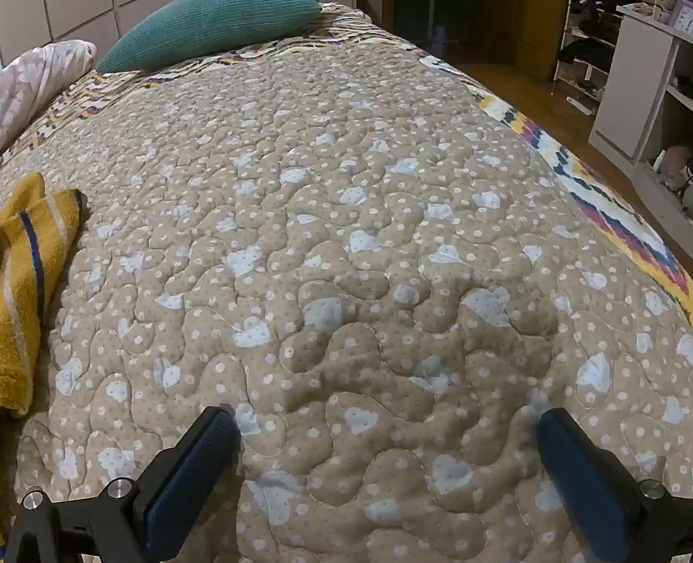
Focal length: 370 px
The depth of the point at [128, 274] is 15 cm.
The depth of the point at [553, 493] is 8 cm.
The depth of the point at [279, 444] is 10 cm.
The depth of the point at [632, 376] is 10 cm.
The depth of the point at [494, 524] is 8 cm.
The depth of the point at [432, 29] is 240 cm.
